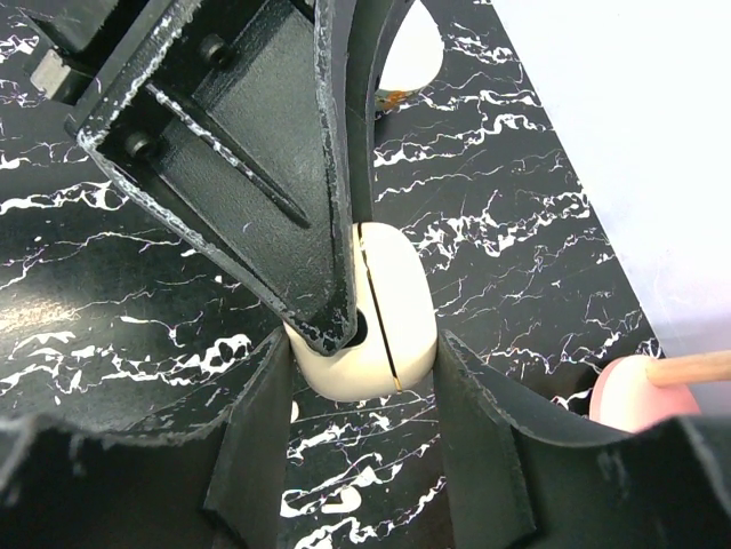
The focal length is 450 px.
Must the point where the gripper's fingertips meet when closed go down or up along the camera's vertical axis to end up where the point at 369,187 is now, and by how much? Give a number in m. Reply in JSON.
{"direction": "up", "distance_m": 0.049}

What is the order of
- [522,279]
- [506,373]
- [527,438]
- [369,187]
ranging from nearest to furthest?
[527,438] < [369,187] < [506,373] < [522,279]

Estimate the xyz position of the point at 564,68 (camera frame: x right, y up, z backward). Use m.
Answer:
(0.262, 0.284, -0.597)

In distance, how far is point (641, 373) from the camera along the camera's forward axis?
0.515m

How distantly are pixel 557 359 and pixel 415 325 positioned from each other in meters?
0.437

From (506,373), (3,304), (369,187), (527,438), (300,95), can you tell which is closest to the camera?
(527,438)

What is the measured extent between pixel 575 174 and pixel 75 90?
0.636 m

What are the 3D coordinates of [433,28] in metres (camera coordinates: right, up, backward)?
(0.067, 0.267, -0.472)

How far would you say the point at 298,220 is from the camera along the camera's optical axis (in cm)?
11.8

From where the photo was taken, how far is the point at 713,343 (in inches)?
21.24

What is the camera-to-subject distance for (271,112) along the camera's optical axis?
0.375ft

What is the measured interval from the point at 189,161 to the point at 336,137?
41 millimetres

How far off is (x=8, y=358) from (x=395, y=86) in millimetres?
382

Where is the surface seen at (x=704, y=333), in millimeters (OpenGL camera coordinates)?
(412, -66, -545)

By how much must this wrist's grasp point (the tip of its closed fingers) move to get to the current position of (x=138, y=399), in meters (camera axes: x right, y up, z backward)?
(-0.170, -0.070, -0.181)

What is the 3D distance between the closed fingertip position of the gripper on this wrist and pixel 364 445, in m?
0.271

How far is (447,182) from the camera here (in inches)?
20.38

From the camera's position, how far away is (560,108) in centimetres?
62.0

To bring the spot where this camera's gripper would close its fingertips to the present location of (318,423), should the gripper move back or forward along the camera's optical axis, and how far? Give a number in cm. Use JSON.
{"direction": "forward", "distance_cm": 22.9}

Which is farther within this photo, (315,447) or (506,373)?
(506,373)

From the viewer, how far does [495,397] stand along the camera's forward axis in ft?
0.287

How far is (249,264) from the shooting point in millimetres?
121

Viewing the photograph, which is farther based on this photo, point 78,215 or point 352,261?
point 78,215

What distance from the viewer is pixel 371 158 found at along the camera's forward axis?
0.150 metres

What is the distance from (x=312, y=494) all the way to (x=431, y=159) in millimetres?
369

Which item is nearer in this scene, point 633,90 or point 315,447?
point 315,447

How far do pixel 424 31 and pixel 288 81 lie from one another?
0.427 m
